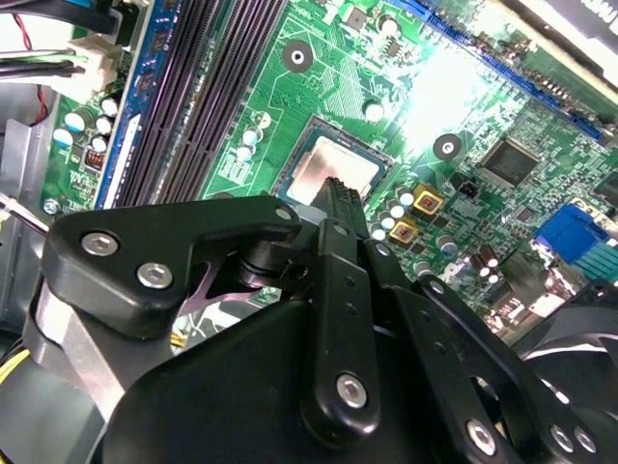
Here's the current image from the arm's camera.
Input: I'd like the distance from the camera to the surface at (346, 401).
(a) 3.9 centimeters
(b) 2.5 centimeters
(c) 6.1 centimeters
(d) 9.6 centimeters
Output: c
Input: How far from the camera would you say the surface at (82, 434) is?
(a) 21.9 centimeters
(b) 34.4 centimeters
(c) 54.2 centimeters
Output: a
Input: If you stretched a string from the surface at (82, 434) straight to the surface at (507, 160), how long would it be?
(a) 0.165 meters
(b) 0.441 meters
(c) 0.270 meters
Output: c
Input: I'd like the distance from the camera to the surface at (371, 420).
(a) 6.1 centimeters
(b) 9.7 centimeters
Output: a
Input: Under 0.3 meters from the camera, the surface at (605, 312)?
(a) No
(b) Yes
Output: b
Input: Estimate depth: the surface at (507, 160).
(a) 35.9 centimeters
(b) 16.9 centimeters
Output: b
